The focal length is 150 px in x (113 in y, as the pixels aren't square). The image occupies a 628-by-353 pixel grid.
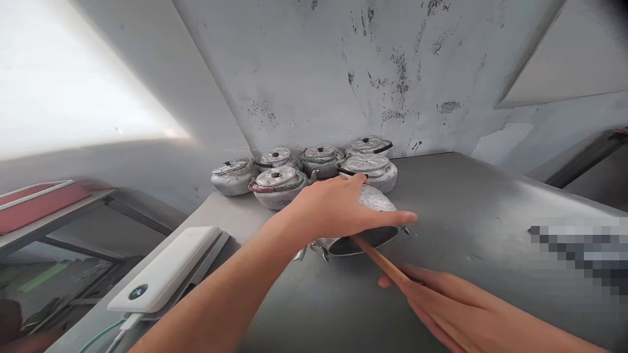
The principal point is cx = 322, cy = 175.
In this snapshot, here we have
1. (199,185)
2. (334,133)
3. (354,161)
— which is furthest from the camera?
(199,185)

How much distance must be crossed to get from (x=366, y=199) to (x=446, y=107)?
0.547 metres

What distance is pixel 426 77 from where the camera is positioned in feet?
1.408

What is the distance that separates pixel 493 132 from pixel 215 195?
3.331ft

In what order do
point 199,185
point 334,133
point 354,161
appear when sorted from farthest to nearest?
point 199,185 > point 334,133 > point 354,161

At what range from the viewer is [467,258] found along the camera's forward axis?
23.6cm

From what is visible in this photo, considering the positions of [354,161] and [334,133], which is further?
[334,133]

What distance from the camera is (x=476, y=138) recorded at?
1.913ft

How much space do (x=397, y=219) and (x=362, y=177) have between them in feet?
0.286

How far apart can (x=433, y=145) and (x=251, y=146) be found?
0.694 meters

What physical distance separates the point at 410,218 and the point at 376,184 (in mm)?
179

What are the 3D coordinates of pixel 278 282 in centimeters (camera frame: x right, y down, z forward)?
(-6.9, 22.3, 24.2)

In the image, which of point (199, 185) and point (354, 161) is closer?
point (354, 161)

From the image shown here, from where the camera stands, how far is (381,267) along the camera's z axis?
20.2cm

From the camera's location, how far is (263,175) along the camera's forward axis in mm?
398

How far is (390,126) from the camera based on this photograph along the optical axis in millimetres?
538

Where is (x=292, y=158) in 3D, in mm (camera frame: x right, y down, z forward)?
(-96, -70, 495)

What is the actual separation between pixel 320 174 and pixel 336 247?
0.888 ft

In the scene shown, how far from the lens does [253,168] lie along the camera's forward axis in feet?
1.622

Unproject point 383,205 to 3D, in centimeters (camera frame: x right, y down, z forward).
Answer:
(8.2, 5.3, 20.9)

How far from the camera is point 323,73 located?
0.420 metres

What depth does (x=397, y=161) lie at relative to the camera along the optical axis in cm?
54.4
